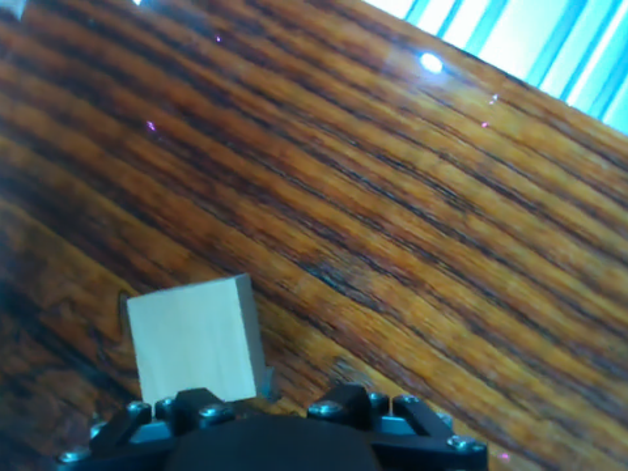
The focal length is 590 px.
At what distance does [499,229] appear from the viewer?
349mm

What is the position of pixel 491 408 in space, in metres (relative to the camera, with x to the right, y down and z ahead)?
(0.101, 0.099, 0.346)

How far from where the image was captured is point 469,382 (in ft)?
1.137

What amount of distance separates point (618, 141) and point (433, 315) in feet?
0.471

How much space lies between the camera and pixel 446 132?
0.351 meters

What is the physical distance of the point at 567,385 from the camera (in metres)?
0.344

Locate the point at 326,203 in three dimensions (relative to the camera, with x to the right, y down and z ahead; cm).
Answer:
(0.7, -1.9, 35.3)

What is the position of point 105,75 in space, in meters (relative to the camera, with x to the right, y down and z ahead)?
(-0.129, -0.099, 0.360)

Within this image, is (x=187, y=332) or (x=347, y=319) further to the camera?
(x=347, y=319)

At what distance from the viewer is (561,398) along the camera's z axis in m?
0.344

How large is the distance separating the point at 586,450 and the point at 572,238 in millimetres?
119

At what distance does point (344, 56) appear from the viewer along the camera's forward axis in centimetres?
35.5

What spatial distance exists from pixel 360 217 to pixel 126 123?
155 mm

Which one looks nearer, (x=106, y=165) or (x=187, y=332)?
(x=187, y=332)

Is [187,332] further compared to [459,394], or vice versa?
[459,394]

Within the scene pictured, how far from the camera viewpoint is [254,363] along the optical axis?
31.0 centimetres

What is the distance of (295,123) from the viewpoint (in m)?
0.355

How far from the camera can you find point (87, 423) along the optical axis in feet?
1.162

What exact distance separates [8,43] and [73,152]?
8.2cm

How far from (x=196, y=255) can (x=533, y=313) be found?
198 mm

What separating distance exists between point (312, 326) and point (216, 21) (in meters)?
0.194
